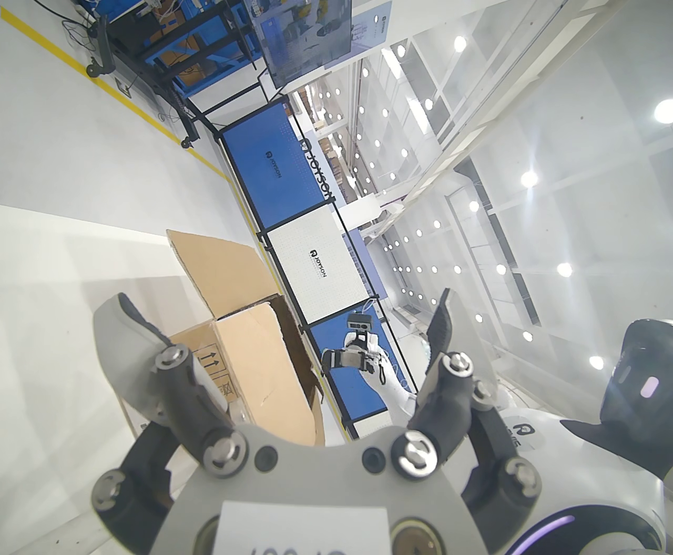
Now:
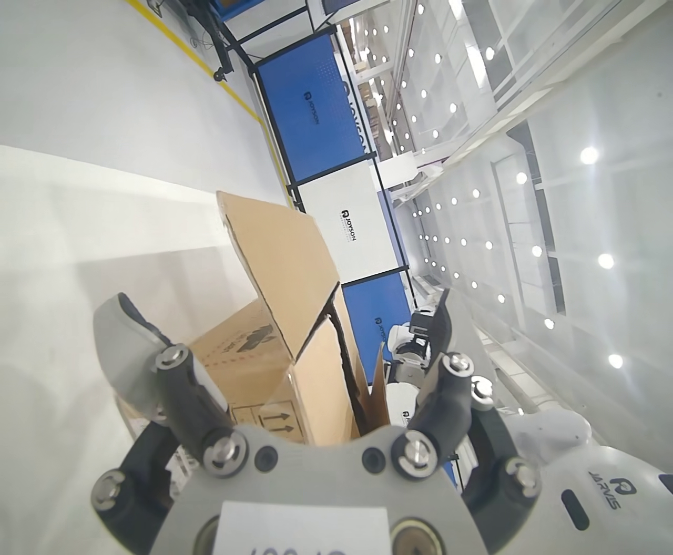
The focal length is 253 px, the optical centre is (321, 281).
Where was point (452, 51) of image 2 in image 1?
[396, 105]
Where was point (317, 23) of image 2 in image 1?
[270, 95]
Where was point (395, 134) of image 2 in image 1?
[357, 179]
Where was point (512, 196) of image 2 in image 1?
[469, 223]
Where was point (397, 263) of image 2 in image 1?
[368, 294]
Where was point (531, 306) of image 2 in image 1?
[507, 321]
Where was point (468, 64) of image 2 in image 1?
[411, 115]
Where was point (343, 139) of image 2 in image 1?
[305, 188]
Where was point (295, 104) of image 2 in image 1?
[262, 162]
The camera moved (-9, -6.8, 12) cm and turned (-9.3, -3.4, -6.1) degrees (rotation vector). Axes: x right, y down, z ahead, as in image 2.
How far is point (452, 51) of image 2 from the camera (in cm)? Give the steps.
In image 1: (396, 105)
Lens distortion: too large to triangulate
Depth by eye: about 431.5 cm
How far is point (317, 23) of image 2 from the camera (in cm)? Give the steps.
In image 1: (270, 95)
Lens distortion: too large to triangulate
Depth by eye: about 232.1 cm
